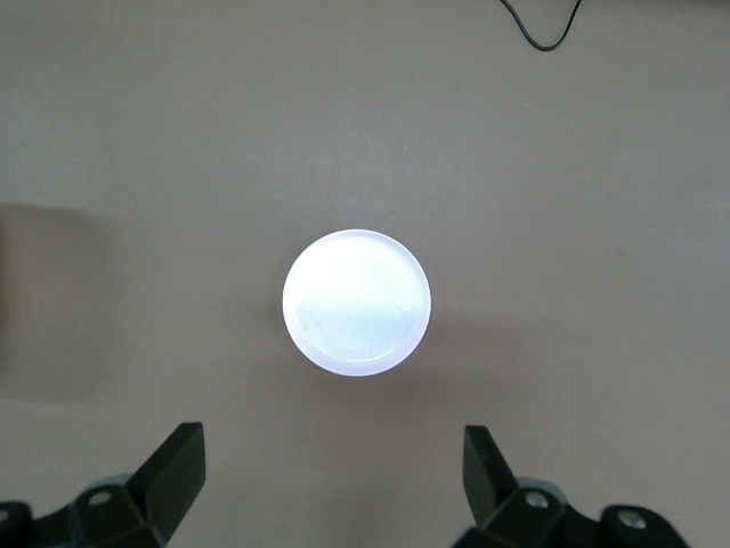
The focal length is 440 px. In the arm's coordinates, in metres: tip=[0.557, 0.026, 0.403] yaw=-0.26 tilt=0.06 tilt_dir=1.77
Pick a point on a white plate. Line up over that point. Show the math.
White plate: at (356, 299)
Spot straight below the gripper: (365, 302)
Error right in the picture ≈ -0.011 m
Error up in the picture ≈ 0.003 m
Picture right, in the arm's axes = (cos(yaw), sin(yaw)) = (cos(-0.26), sin(-0.26)) = (0.966, -0.257)
Picture up, in the arm's axes = (-sin(yaw), cos(yaw)) = (0.257, 0.966)
Move = error right · picture right + error up · picture up = -0.011 · (0.966, -0.257) + 0.003 · (0.257, 0.966) = (-0.010, 0.006) m
Goal = tip + move = (0.557, 0.026) + (-0.010, 0.006) = (0.547, 0.032) m
Distance to move = √((-0.010)² + 0.006²) = 0.012 m
Lined up before moving (within 0.02 m)? 0.012 < 0.02, so yes
